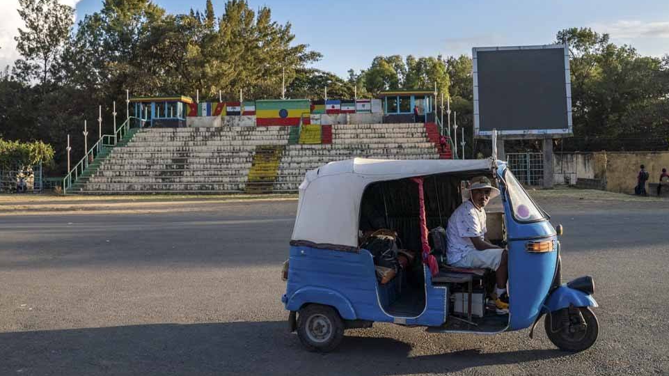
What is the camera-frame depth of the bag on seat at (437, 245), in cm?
560.2
